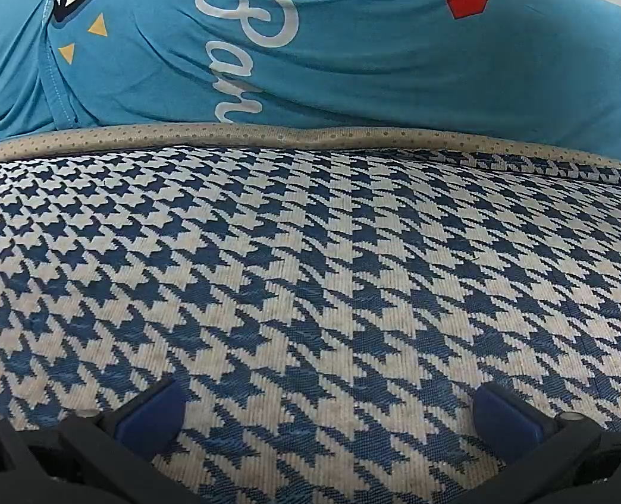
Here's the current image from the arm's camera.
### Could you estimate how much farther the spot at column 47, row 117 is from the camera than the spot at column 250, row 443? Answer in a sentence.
The additional distance from the camera to the spot at column 47, row 117, beyond the spot at column 250, row 443, is 20.2 centimeters.

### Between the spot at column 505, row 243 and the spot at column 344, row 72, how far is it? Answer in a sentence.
The spot at column 344, row 72 and the spot at column 505, row 243 are 18.6 centimeters apart.

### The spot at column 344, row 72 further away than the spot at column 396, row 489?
Yes

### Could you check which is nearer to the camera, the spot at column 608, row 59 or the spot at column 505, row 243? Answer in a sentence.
Between the spot at column 608, row 59 and the spot at column 505, row 243, the one closer to the camera is the spot at column 505, row 243.

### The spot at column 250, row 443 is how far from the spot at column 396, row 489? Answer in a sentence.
Measured in 3D, the distance from the spot at column 396, row 489 to the spot at column 250, row 443 is 4.7 centimeters.

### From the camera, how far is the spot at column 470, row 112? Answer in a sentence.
The range from the camera to the spot at column 470, row 112 is 32.8 centimeters.

